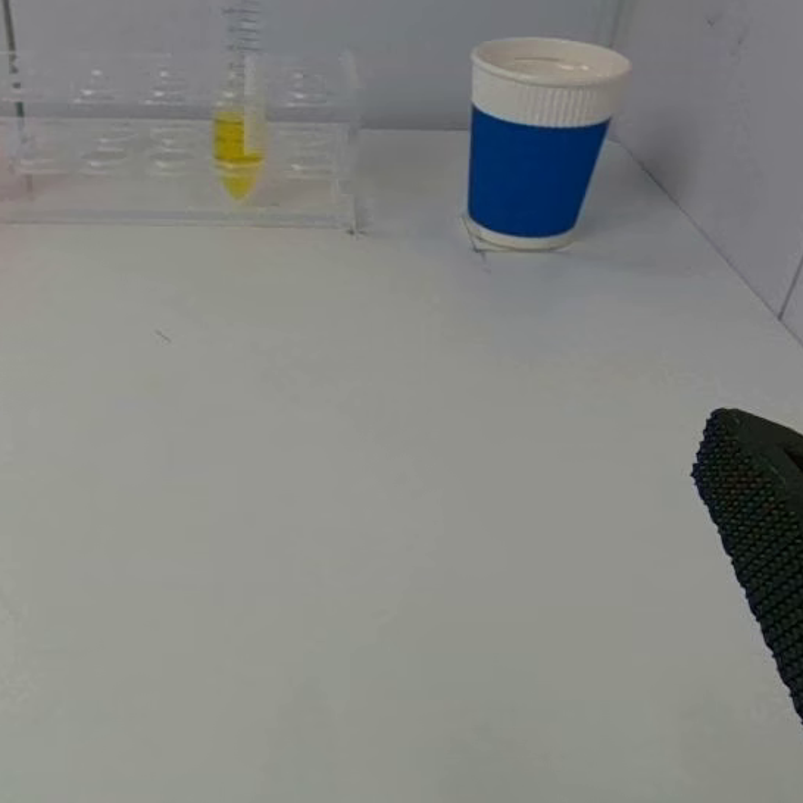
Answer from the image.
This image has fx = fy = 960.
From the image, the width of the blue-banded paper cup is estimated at 6.4 centimeters.
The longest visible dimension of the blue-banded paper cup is 10.7 centimeters.
